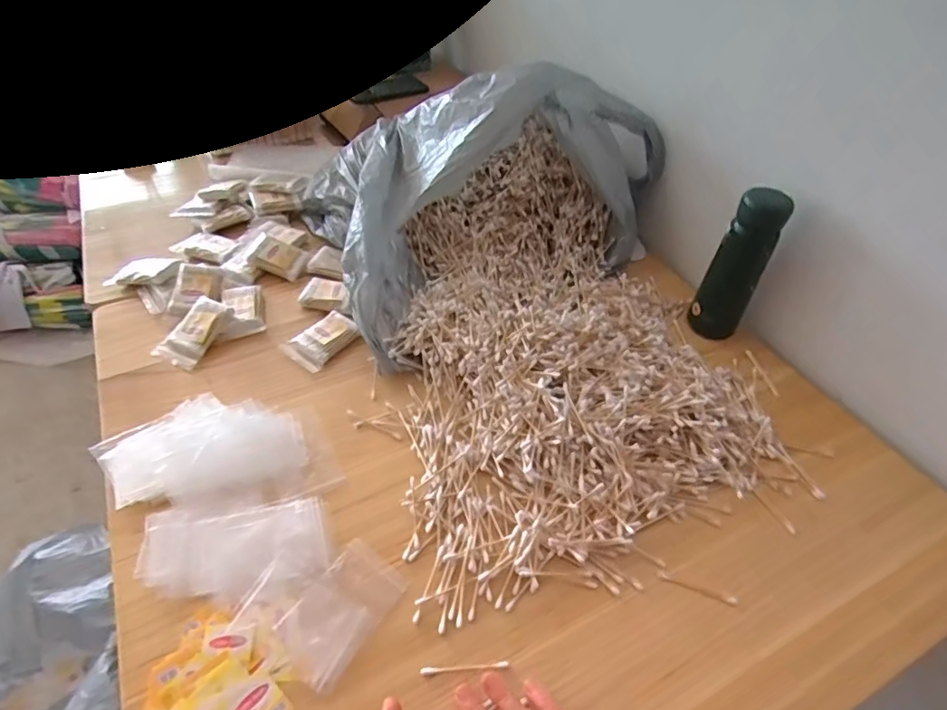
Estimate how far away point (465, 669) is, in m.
0.428
